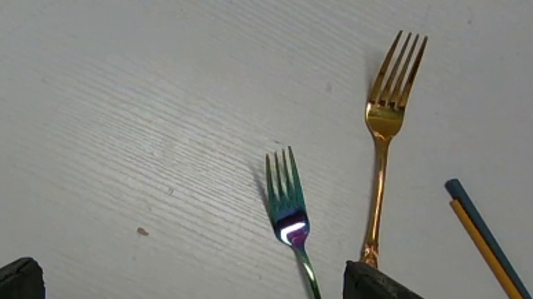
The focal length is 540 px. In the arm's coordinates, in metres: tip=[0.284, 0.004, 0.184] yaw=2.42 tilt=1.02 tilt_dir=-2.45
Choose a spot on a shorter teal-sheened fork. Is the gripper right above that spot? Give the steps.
Shorter teal-sheened fork: at (289, 217)
Going straight down, the gripper lands at: (134, 274)
Gap right in the image ≈ 0.094 m
Gap up in the image ≈ 0.035 m
Image right, in the arm's axes = (cos(yaw), sin(yaw)) = (cos(2.42), sin(2.42)) = (-0.751, 0.661)
Image up, in the arm's axes = (-sin(yaw), cos(yaw)) = (-0.661, -0.751)
Move = gap right · image right + gap up · image up = 0.094 · (-0.751, 0.661) + 0.035 · (-0.661, -0.751) = (-0.094, 0.036) m
New position = tip + move = (0.284, 0.004) + (-0.094, 0.036) = (0.190, 0.040) m
Distance to move = √((-0.094)² + 0.036²) = 0.101 m
Lined up (within 0.02 m)? 0.101 ≥ 0.02, so no
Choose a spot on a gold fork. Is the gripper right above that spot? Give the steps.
Gold fork: at (387, 99)
Going straight down, the gripper lands at: (134, 274)
Gap right in the image ≈ 0.164 m
Gap up in the image ≈ 0.114 m
Image right, in the arm's axes = (cos(yaw), sin(yaw)) = (cos(2.42), sin(2.42)) = (-0.751, 0.661)
Image up, in the arm's axes = (-sin(yaw), cos(yaw)) = (-0.661, -0.751)
Move = gap right · image right + gap up · image up = 0.164 · (-0.751, 0.661) + 0.114 · (-0.661, -0.751) = (-0.199, 0.023) m
New position = tip + move = (0.284, 0.004) + (-0.199, 0.023) = (0.085, 0.027) m
Distance to move = √((-0.199)² + 0.023²) = 0.200 m
Lined up (within 0.02 m)? 0.200 ≥ 0.02, so no
